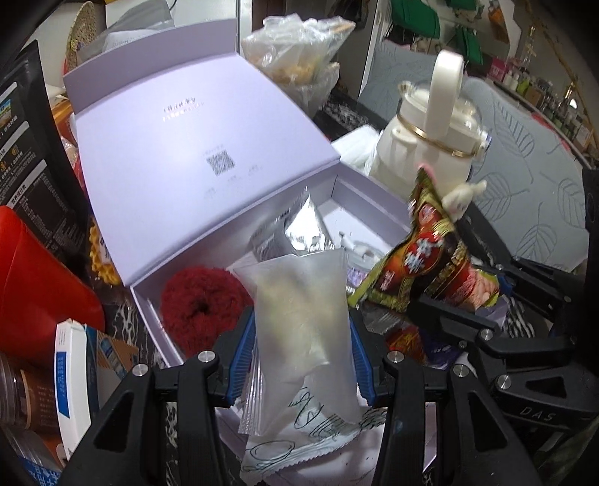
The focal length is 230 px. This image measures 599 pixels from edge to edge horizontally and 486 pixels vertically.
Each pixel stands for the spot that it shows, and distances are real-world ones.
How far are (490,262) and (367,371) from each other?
0.290 meters

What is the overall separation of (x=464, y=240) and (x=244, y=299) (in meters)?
0.282

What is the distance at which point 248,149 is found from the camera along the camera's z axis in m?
0.180

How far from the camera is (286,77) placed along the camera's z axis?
25.8cm

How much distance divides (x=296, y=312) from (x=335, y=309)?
1.9 cm

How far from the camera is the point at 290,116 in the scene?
20.5cm

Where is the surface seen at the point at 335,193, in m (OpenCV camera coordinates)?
(0.041, -0.066, 0.246)

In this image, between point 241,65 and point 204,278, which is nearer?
point 204,278

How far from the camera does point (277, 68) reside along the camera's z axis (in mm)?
233

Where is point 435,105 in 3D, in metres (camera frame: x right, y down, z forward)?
(0.097, -0.105, 0.116)

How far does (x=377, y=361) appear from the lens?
76 millimetres

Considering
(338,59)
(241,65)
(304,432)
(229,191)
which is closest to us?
(304,432)

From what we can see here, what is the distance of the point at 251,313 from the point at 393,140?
16.9cm

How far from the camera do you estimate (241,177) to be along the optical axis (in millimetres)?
171

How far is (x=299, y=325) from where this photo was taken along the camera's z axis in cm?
9.8

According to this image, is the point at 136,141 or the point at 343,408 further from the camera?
the point at 136,141

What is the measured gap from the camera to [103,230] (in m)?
0.124
